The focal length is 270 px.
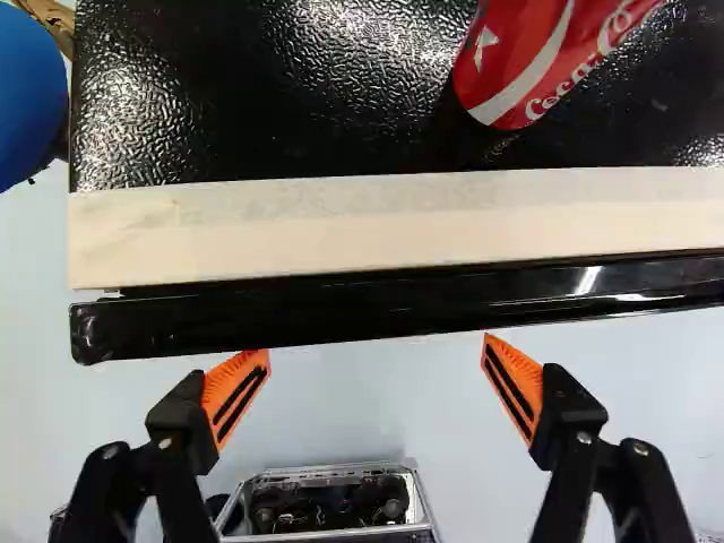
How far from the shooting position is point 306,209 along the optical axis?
0.140 m

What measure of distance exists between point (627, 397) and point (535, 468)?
1.459 ft

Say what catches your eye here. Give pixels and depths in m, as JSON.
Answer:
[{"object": "pale strip", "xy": [396, 226], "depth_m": 0.143}, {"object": "red drink can", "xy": [533, 58], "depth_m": 0.102}, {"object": "door", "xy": [396, 300], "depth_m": 0.147}]

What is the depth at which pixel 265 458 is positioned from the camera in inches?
35.01

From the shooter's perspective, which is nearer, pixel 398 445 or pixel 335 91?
pixel 335 91

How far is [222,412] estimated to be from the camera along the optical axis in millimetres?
129

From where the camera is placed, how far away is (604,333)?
100.5 cm

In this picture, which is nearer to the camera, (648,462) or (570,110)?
(648,462)

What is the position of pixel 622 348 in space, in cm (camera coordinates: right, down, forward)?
(94.0, 24.6, 100.9)

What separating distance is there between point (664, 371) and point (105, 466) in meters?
1.555

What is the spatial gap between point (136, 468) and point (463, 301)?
0.161 metres

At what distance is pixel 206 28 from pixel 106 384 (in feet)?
3.729

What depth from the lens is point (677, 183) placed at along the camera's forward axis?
15.5cm

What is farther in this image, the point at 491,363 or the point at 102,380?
the point at 102,380

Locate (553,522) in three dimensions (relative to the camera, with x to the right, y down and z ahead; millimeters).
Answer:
(54, 72, 80)

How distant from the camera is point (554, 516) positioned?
81 millimetres

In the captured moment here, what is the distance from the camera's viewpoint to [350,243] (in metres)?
0.141

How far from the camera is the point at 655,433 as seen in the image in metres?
1.012
